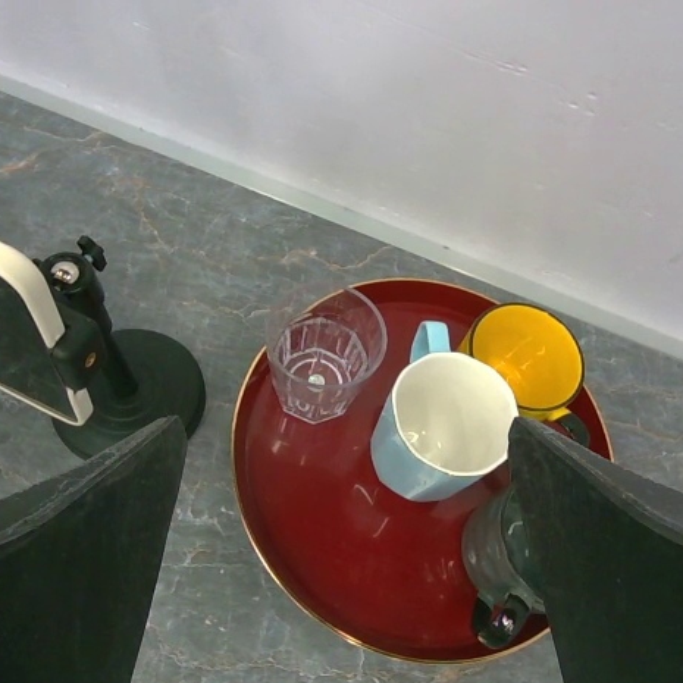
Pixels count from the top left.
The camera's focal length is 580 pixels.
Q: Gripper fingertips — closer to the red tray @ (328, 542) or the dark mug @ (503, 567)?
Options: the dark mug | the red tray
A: the dark mug
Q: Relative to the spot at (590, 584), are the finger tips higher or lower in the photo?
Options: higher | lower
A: higher
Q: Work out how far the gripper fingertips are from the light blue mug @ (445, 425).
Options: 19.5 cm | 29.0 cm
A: 29.0 cm
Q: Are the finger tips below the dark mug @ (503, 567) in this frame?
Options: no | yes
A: no
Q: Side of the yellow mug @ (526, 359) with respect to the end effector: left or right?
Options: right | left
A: right
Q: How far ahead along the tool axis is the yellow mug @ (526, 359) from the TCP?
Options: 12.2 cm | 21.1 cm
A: 21.1 cm
